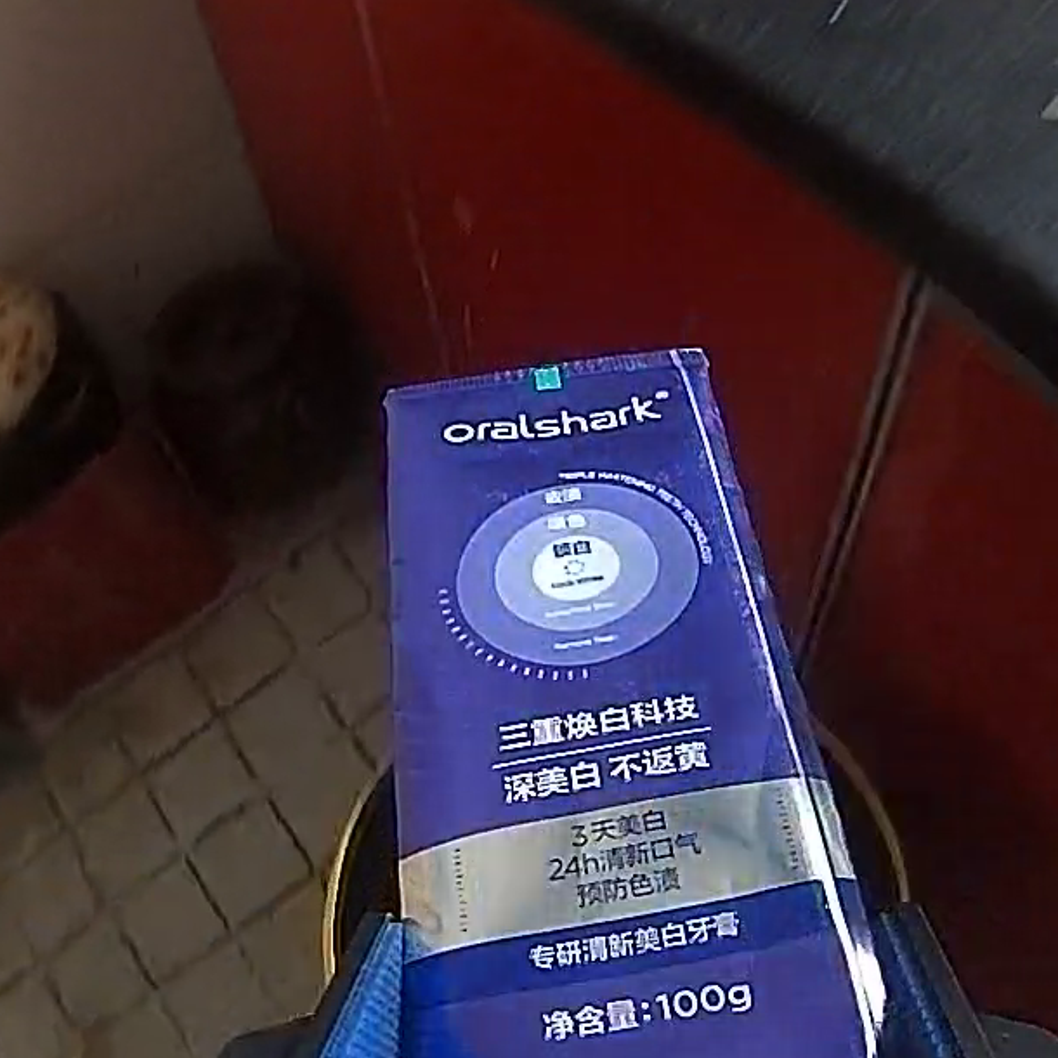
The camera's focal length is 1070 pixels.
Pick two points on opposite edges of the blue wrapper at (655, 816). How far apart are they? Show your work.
Physical size ≈ 5.1 cm
Endpoints: (398, 826), (835, 810)
Size in pixels = sqrt((835 - 398)^2 + (826 - 810)^2) = 437 px
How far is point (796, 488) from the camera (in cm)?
45.8
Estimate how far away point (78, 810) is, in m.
0.947
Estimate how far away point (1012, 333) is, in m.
0.227
